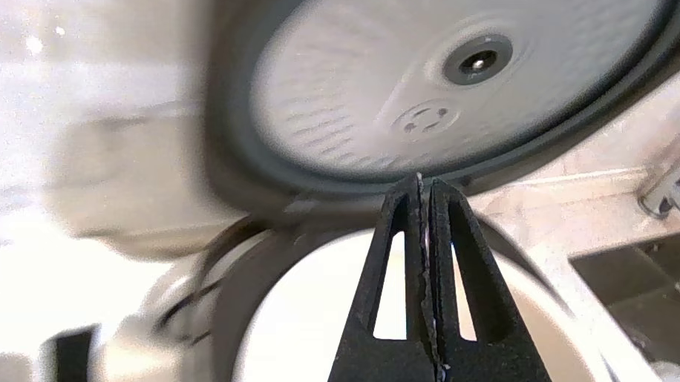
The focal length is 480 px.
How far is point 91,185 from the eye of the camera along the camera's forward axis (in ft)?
1.303

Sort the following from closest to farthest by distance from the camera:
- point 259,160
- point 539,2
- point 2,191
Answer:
point 539,2 → point 259,160 → point 2,191

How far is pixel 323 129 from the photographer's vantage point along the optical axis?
268mm

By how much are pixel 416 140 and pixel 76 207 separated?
11.18 inches

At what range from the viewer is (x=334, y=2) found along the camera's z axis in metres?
0.195

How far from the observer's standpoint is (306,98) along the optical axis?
9.51 inches

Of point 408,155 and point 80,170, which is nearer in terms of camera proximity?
point 408,155

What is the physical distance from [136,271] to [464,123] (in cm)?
34.0

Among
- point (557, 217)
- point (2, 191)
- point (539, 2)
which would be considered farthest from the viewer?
point (557, 217)

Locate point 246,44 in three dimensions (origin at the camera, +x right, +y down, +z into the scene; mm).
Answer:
(-37, -58, 199)

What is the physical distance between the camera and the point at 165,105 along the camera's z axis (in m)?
0.375

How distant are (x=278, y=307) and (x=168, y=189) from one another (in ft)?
0.578

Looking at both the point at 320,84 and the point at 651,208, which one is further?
the point at 651,208

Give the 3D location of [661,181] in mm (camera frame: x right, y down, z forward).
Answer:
(521, -16, 746)

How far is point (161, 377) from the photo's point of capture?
410 mm

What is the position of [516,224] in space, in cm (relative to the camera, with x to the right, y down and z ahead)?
(24.1, 4.6, 64.1)

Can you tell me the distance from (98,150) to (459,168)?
27.4 centimetres

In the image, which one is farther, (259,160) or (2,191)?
(2,191)

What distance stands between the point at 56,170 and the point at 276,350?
22.3 cm

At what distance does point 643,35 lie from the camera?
0.857ft

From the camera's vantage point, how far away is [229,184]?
0.279 meters

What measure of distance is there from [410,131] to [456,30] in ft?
0.261

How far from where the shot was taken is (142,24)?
33.2 cm
